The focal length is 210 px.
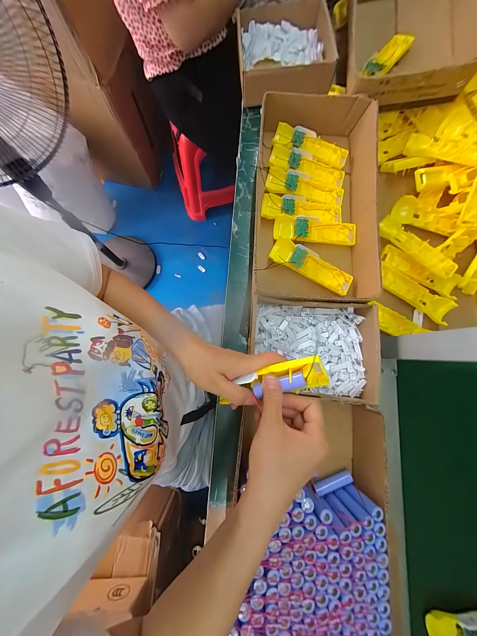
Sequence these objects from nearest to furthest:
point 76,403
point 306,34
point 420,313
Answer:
point 76,403 < point 420,313 < point 306,34

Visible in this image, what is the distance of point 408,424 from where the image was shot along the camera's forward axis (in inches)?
27.07

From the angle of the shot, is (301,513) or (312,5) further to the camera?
(312,5)

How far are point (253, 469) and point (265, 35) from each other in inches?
35.74

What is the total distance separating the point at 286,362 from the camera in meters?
0.256

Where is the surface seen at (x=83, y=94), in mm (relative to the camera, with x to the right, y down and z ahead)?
(-626, -900, 845)

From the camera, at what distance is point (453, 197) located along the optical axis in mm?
442

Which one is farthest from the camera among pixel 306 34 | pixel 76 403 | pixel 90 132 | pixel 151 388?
pixel 90 132

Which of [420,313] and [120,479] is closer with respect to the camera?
[120,479]

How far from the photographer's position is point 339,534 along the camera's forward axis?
30.1cm

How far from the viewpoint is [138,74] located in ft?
2.718

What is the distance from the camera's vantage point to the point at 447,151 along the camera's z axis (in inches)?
16.73

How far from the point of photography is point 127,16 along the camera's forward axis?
0.559 m

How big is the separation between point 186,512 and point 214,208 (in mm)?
1487

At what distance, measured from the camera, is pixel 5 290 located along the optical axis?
15.9 centimetres

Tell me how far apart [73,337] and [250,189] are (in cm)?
46.0

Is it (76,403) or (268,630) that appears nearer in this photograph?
(76,403)

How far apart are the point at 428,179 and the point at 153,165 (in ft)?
4.539

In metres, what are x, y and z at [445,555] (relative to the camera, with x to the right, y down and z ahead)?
(0.451, 0.518, 0.457)

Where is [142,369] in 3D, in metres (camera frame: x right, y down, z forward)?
(-0.114, 0.061, 0.247)

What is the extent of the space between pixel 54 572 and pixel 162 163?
158.5cm

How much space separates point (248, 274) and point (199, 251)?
2.832 feet

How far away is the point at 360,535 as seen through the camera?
0.298 m
